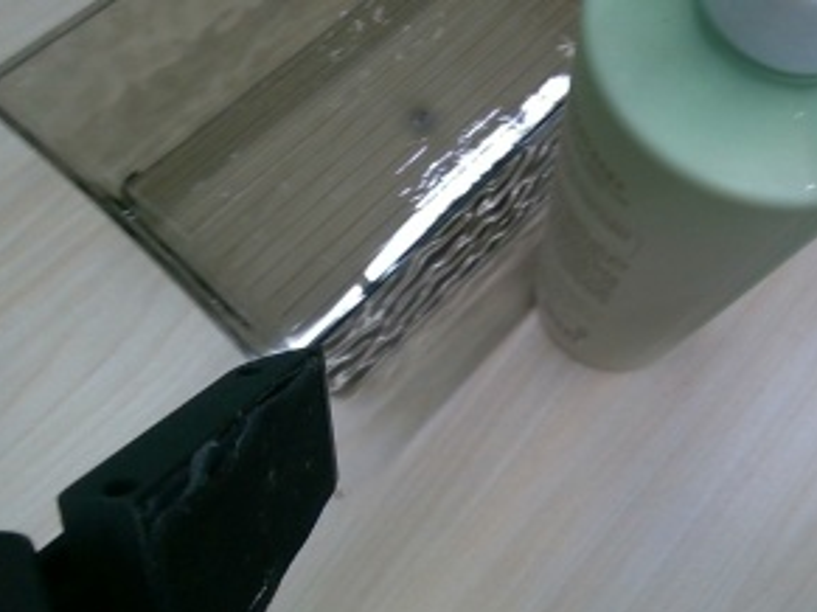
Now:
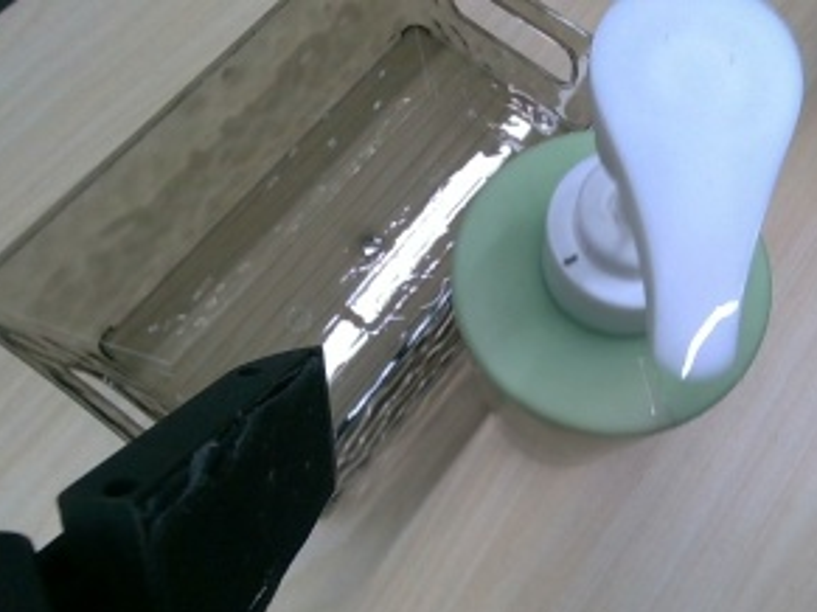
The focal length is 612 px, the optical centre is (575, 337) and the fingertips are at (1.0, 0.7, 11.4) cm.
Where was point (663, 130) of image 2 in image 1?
out of view
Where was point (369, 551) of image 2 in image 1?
[391, 437]
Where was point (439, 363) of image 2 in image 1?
[489, 242]
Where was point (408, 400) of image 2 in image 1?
[452, 275]
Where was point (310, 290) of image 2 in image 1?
[354, 158]
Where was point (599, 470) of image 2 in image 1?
[646, 379]
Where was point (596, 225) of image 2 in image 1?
out of view
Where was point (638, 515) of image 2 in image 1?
[683, 431]
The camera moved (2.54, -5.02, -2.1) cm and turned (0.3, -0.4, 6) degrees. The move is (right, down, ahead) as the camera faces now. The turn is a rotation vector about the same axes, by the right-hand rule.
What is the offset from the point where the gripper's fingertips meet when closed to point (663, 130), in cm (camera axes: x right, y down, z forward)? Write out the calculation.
Match in image 1: out of view, so can't triangulate
Depth by eye ≈ 7.7 cm
Right of the camera = (x - centre x) · depth / focal length = (663 - 575) · 7.7 / 612 = 1.1 cm
Down from the camera = (y - centre y) · depth / focal length = (130 - 337) · 7.7 / 612 = -2.6 cm
Offset = (right, down, depth) - fingertips = (1.1, -2.6, 7.7) - (1.0, 0.7, 11.4) = (0.1, -3.3, -3.7) cm
Between the fingers? no
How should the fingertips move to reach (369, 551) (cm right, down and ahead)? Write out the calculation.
Match in image 1: (391, 437)
Lens distortion: small
Without the rotation = (391, 437) rotated by (-0.3, 0.4, -6) degrees = (407, 459)
Disparity in y = 459 - 551 = -92 px
Pixels from centre = 459 - 337 = 122 px
Depth = (focal length · move down - pixels from centre · move ahead) / disparity = (612 · (-5.02) - 122 · (-2.1)) / (-92) = (-3072.24 - (-256.2)) / (-92) = -2816.04 / (-92) = 30.6 cm
Right of the camera ≈ -10.4 cm
Down from the camera ≈ 10.8 cm
Offset = (right, down, depth) - fingertips = (-10.4, 10.8, 30.6) - (1.0, 0.7, 11.4) = (-11.4, 10.1, 19.2) cm
Between the fingers? no
